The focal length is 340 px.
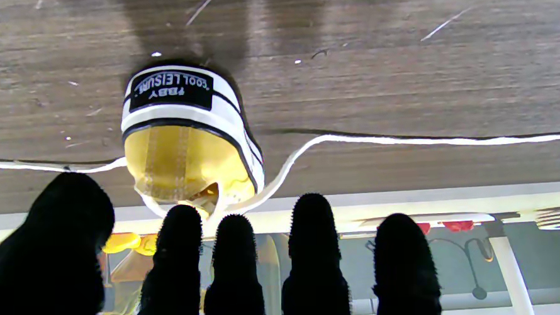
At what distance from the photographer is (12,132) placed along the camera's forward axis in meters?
0.213

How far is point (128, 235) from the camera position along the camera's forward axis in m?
0.402

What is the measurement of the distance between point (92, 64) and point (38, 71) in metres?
0.029

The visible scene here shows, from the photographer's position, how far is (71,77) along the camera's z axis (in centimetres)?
16.5

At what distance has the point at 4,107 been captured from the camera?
0.183m

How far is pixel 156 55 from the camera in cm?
15.6

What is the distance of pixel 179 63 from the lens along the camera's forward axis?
0.528 ft

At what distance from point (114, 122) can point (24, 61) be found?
0.230ft

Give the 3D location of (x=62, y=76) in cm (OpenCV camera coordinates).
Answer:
(-10.9, -4.1, 16.3)

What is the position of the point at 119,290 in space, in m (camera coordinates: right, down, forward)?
(-0.190, 0.158, 0.386)

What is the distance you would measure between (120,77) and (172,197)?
71mm

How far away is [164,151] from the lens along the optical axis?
148mm

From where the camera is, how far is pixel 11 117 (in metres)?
0.194

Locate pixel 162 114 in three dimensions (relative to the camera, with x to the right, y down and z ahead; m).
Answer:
(-0.052, -0.019, 0.148)

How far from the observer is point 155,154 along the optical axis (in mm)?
148

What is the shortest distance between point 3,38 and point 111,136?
0.342 feet

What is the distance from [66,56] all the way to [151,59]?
0.125ft
